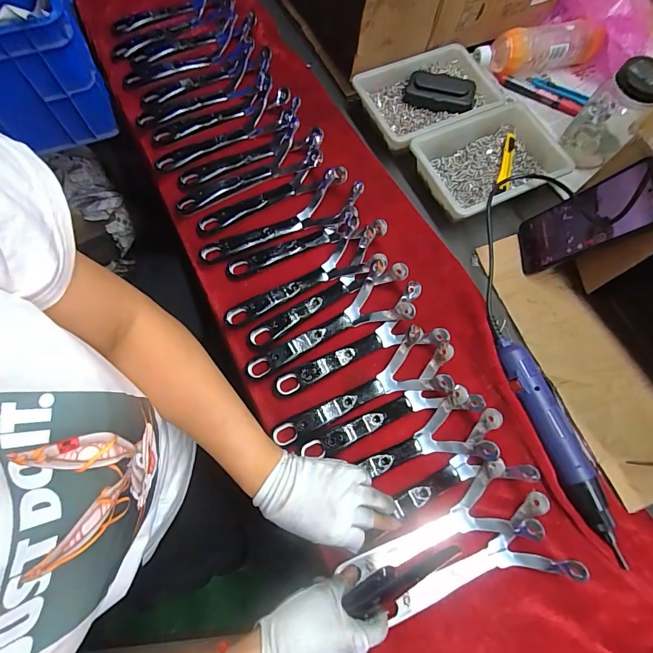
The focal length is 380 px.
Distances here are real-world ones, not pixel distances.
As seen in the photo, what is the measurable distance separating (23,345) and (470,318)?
1.499ft

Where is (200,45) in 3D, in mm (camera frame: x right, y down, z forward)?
(-218, -488, 652)

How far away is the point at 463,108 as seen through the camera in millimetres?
584

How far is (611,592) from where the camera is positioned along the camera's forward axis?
40.6 cm

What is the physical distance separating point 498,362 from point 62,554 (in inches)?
17.69

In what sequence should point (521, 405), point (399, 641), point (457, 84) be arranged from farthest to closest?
1. point (457, 84)
2. point (521, 405)
3. point (399, 641)

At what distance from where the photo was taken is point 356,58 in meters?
0.56

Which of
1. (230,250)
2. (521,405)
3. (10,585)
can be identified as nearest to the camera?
(10,585)

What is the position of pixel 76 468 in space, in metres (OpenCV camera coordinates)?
(-0.147, 0.083, 0.221)

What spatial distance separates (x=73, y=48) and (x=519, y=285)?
0.77 meters

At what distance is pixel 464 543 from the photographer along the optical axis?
423 mm

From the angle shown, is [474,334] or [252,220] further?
[252,220]

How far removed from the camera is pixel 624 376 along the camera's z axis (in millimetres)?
481

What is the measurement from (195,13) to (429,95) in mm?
467

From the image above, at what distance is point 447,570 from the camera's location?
0.41 metres

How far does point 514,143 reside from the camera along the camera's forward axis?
0.58 metres

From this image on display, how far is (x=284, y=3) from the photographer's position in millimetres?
701

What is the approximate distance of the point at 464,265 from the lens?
0.54 m

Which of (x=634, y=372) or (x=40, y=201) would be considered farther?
(x=634, y=372)

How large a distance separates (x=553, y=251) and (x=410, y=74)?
0.37m

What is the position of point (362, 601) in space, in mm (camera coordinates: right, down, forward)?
(34, 259, 355)

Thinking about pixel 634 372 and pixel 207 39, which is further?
pixel 207 39

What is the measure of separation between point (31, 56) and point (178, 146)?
24.5 cm
